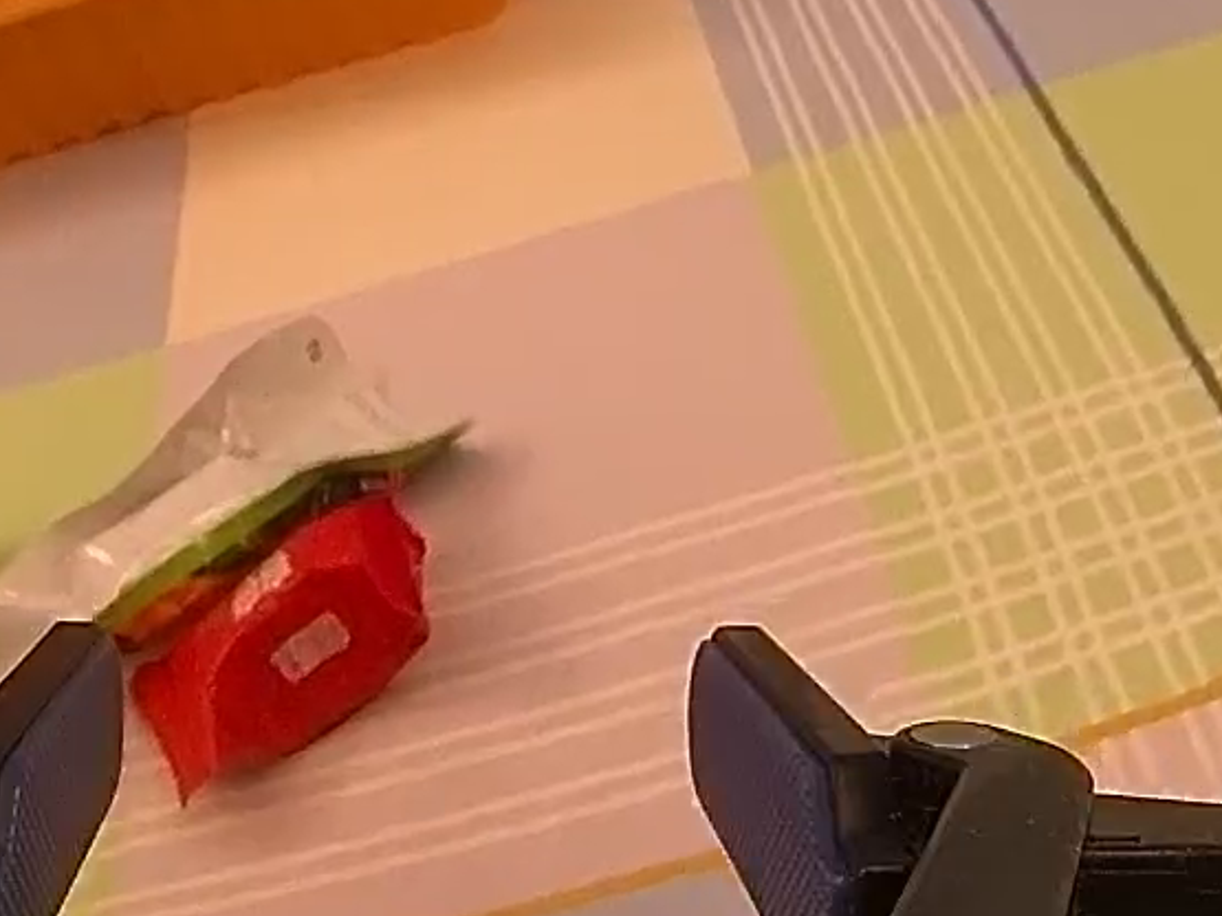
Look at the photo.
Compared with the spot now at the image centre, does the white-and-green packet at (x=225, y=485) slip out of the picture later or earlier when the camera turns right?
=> earlier
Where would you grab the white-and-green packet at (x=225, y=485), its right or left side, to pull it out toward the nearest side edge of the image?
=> left
